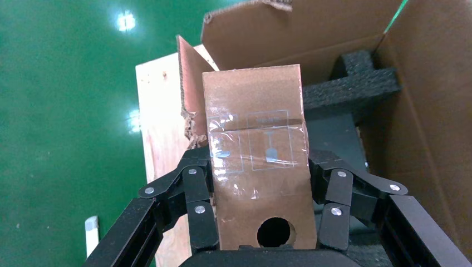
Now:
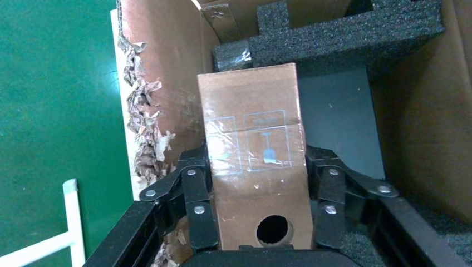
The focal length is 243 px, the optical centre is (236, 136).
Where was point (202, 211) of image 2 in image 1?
on the gripper
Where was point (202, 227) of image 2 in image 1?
on the gripper
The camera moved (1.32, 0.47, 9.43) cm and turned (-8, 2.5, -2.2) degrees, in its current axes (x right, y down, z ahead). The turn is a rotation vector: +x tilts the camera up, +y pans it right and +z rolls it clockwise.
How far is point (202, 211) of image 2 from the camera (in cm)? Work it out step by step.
Same point in image 1: it moves with the camera, so can't triangulate
Estimated depth ≈ 9.7 cm
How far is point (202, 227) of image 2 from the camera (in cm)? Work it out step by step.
Same point in image 1: it moves with the camera, so can't triangulate
Estimated depth ≈ 8.8 cm
